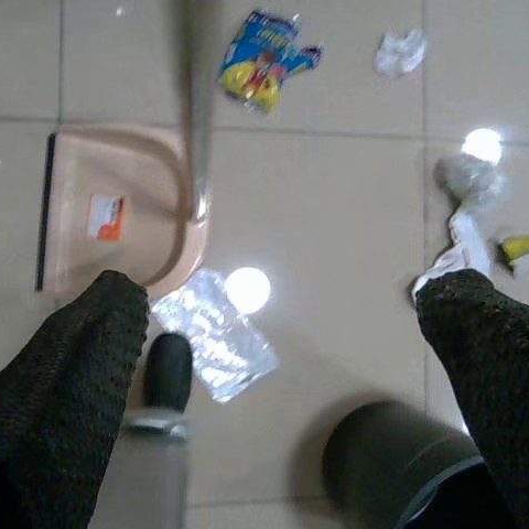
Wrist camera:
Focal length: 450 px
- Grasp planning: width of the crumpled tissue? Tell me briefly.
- The crumpled tissue has a width of 6.0 cm.
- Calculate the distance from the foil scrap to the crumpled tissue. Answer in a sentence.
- The actual distance between the foil scrap and the crumpled tissue is close to 50.7 cm.
